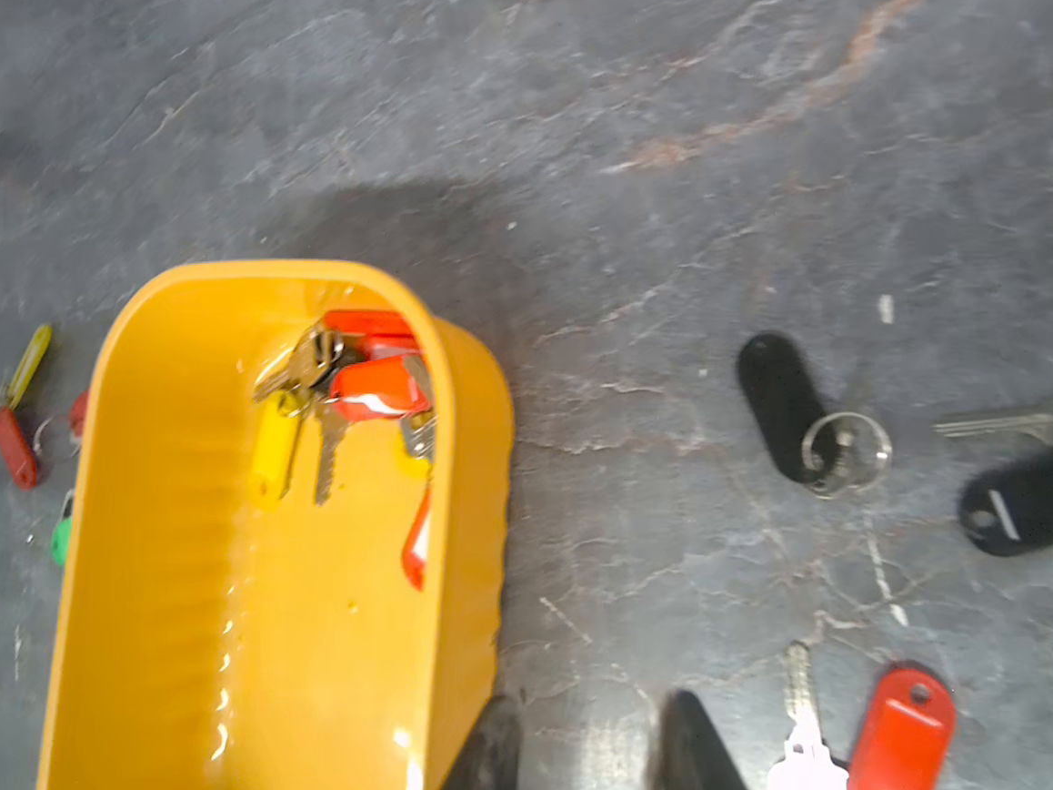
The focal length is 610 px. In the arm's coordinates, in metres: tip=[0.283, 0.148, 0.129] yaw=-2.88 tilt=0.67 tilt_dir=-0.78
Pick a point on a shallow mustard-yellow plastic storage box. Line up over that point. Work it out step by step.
Shallow mustard-yellow plastic storage box: pixel (273, 689)
Going straight down, the gripper lands at: (729, 556)
Error right in the picture: about -0.198 m
Error up in the picture: about -0.068 m
Picture right, in the arm's axes = (cos(yaw), sin(yaw)) = (cos(-2.88), sin(-2.88)) = (-0.966, -0.259)
Picture up, in the arm's axes = (-sin(yaw), cos(yaw)) = (0.259, -0.966)
Move = error right * picture right + error up * picture up = -0.198 * (-0.966, -0.259) + (-0.068) * (0.259, -0.966) = (0.174, 0.117) m
Goal = tip + move = (0.283, 0.148) + (0.174, 0.117) = (0.457, 0.265) m
Distance to move = sqrt(0.174^2 + 0.117^2) = 0.210 m
Lined up to begin with (within 0.02 m)? 0.210 >= 0.02, so no
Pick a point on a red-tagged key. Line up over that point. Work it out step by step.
Red-tagged key: pixel (909, 719)
Going straight down, the gripper lands at: (729, 556)
Error right in the picture: about 0.054 m
Error up in the picture: about -0.039 m
Picture right, in the arm's axes = (cos(yaw), sin(yaw)) = (cos(-2.88), sin(-2.88)) = (-0.966, -0.259)
Picture up, in the arm's axes = (-sin(yaw), cos(yaw)) = (0.259, -0.966)
Move = error right * picture right + error up * picture up = 0.054 * (-0.966, -0.259) + (-0.039) * (0.259, -0.966) = (-0.062, 0.024) m
Goal = tip + move = (0.283, 0.148) + (-0.062, 0.024) = (0.221, 0.172) m
Distance to move = sqrt((-0.062)^2 + 0.024^2) = 0.066 m
Lined up to begin with (within 0.02 m)? 0.066 >= 0.02, so no
